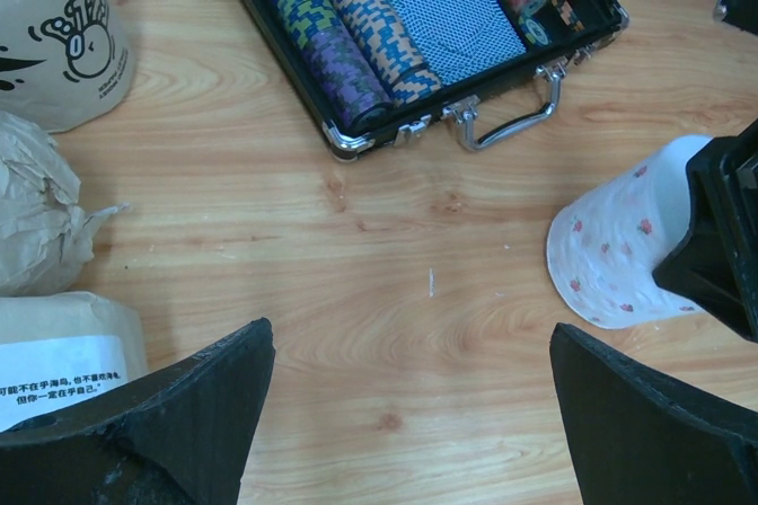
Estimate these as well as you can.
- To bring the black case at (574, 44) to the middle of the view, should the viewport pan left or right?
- Right.
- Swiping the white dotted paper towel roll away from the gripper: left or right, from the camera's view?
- Right.
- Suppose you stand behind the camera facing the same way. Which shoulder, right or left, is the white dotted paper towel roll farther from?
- Left.
